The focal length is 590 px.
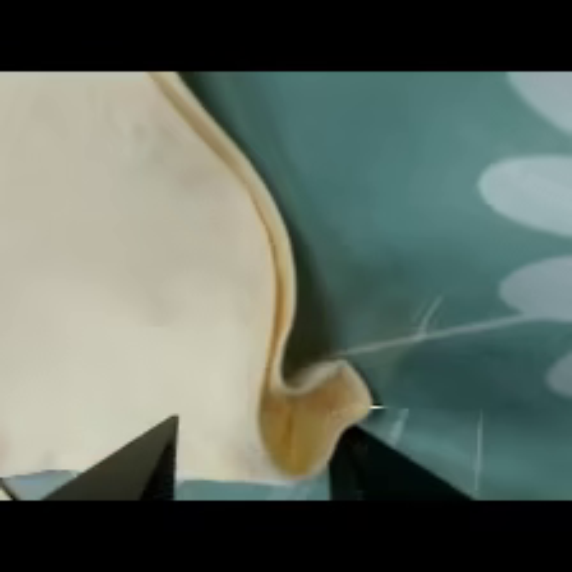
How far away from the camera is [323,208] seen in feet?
0.461

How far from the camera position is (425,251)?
131 mm

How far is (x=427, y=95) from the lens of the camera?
0.366 feet

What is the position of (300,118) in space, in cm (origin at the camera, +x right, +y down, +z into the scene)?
(1.2, -4.5, 13.1)

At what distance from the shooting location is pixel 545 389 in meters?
0.134

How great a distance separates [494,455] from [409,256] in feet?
0.199

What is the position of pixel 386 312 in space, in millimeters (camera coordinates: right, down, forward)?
(35, -1, 146)

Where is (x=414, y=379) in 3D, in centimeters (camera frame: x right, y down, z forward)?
(4.3, 1.6, 15.2)

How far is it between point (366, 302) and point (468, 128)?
0.051 m

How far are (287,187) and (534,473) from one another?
9.6cm

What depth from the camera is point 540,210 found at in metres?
0.112

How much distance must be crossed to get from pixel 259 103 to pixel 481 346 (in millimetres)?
76

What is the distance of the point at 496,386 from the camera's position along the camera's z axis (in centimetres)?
14.1

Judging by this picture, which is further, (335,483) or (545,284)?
(335,483)

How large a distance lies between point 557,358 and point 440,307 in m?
0.027

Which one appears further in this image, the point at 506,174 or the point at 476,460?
the point at 476,460

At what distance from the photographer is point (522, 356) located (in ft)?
0.433

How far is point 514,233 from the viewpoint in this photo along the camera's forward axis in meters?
0.117

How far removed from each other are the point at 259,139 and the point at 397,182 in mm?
35

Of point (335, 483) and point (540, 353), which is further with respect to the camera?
point (335, 483)

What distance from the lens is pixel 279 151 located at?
0.456 ft
